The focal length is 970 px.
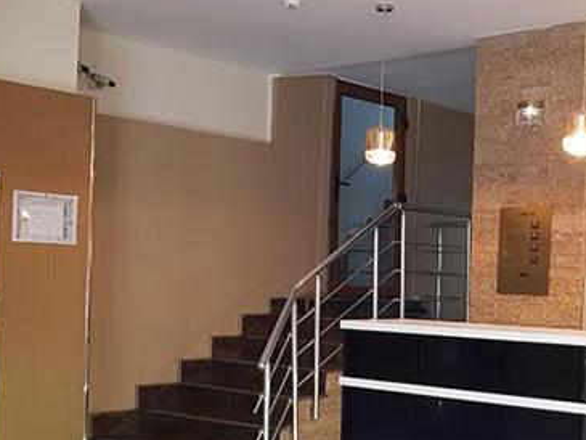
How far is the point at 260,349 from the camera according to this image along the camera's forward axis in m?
8.12

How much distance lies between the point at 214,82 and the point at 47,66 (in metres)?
1.94

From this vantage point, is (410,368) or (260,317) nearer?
(410,368)

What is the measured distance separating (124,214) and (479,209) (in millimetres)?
2722

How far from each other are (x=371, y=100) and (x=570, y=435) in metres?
6.28

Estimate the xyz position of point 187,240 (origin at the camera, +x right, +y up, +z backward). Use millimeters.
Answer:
(-852, -173, -8086)

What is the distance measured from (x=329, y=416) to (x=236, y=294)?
1.79m

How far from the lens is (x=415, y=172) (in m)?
10.1

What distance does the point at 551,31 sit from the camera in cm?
650

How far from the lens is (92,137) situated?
6660mm

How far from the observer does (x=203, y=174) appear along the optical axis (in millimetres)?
8192

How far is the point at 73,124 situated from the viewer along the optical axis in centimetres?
659

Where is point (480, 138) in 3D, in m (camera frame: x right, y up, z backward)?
(1.34, 0.58, -6.86)

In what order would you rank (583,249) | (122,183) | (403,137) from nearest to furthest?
(583,249) < (122,183) < (403,137)

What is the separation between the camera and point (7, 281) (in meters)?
6.27

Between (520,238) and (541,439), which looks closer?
(541,439)

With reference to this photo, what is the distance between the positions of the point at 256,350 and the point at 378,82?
2.94 m

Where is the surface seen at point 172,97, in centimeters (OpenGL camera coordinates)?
(-93, 96, -797)

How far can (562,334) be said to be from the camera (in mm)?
3893

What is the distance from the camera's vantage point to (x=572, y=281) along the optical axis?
6.26m

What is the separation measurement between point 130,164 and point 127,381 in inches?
65.6

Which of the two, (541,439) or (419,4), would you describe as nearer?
(541,439)

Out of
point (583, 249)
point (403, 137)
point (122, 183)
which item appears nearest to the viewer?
point (583, 249)
